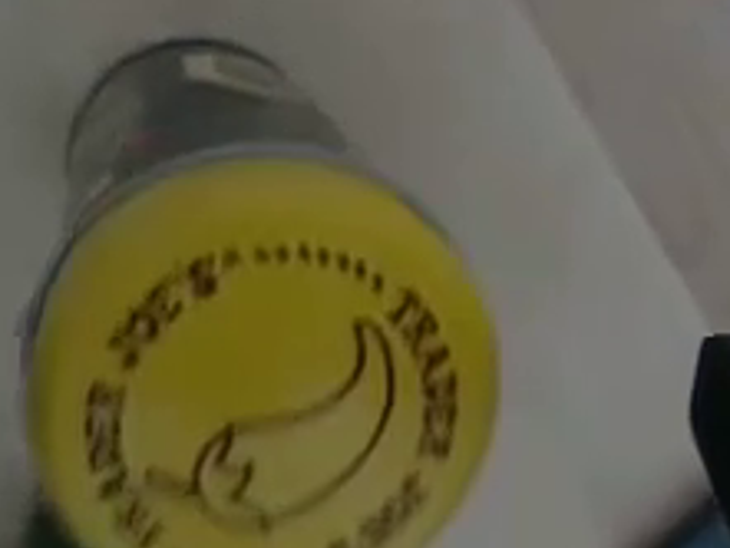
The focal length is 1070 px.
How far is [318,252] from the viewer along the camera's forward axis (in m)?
0.104

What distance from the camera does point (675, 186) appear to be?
0.745ft

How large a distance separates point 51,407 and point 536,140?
13.8cm

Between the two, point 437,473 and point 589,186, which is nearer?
point 437,473

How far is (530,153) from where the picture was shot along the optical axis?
218mm

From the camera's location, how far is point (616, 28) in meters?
0.213

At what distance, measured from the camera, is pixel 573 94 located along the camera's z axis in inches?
8.49

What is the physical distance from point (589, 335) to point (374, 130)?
0.066 m

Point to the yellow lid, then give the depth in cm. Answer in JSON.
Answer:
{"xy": [262, 381], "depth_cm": 10.5}

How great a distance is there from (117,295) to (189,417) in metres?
0.014

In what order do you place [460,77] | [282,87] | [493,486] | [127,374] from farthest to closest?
[493,486], [460,77], [282,87], [127,374]

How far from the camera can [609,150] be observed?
0.726 ft

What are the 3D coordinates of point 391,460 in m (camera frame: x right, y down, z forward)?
(0.002, 0.018, 0.110)

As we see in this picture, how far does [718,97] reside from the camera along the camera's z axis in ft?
0.731

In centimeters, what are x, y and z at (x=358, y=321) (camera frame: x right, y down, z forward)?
(-0.1, 0.5, 10.6)

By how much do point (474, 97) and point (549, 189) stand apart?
0.084 feet

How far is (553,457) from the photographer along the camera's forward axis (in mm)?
242

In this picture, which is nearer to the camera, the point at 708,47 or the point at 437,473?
the point at 437,473
